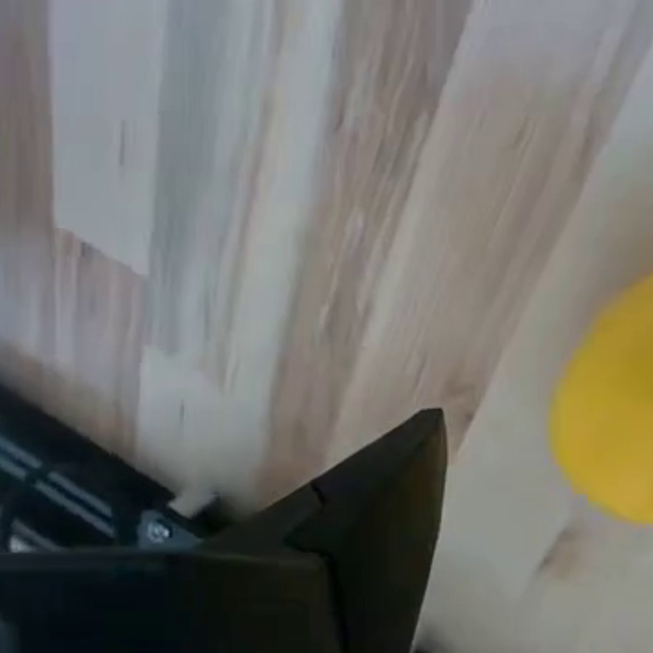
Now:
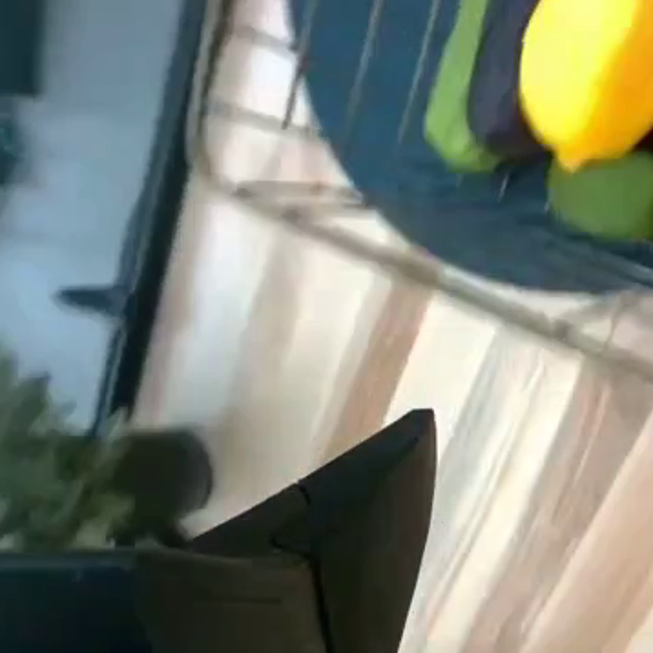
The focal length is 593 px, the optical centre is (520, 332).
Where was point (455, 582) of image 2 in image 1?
[245, 253]
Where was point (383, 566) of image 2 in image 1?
on the gripper
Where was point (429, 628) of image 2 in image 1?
[226, 337]
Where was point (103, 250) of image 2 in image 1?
out of view
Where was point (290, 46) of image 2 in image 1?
out of view
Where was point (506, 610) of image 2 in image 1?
[331, 279]
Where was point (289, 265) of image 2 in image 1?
out of view
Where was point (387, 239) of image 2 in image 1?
out of view
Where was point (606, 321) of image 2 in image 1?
out of view
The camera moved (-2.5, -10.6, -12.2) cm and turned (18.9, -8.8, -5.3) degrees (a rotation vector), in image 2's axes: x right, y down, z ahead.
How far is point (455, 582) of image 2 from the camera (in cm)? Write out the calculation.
Same point in image 1: (245, 253)
Lens distortion: small
Without the rotation = (245, 253) rotated by (-18.9, 8.8, 5.3) degrees = (348, 430)
Parallax in y = 430 - 582 = -152 px
Pixels from centre = 430 - 332 = 98 px
Depth = (focal length * move down - pixels from centre * move ahead) / parallax = (593 * (-10.6) - 98 * (-12.2)) / (-152) = (-6285.8 - (-1195.6)) / (-152) = -5090.2 / (-152) = 33.5 cm
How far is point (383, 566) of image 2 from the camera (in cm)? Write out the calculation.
Same point in image 1: it moves with the camera, so can't triangulate
Depth ≈ 7.8 cm
